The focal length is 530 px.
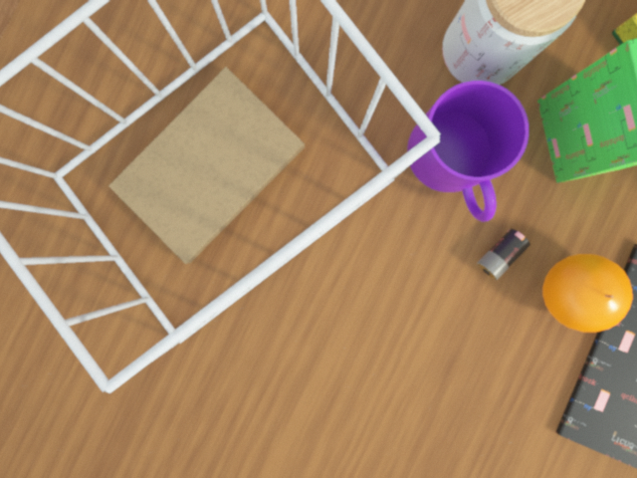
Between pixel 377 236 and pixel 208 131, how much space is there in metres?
0.212

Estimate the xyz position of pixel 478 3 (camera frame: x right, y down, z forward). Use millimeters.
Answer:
(134, -199, 455)

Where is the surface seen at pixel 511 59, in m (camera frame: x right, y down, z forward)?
(0.173, -0.162, 0.489)

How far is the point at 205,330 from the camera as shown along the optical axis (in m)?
0.570

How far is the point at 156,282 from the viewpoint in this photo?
570 millimetres

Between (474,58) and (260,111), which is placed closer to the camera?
(474,58)

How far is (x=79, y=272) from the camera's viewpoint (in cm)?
56.9

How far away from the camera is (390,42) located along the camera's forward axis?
58.0 cm

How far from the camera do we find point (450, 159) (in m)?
0.574

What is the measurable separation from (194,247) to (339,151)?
0.613 ft

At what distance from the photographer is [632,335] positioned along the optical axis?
0.567 m

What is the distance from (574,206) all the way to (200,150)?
402mm

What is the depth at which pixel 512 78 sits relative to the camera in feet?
1.905

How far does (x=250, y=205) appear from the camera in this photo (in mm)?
574

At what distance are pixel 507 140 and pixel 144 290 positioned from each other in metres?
0.402

